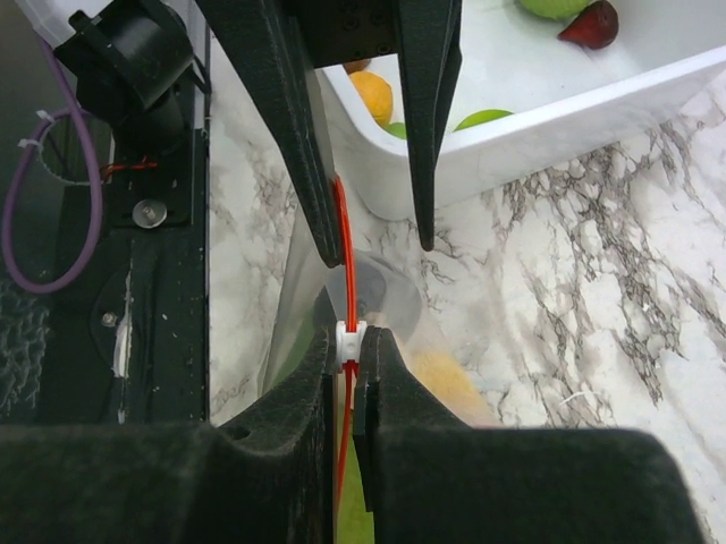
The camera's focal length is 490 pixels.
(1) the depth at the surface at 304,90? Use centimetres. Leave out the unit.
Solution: 14.1
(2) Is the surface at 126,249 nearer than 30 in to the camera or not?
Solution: yes
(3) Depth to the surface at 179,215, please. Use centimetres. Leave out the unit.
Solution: 44.9
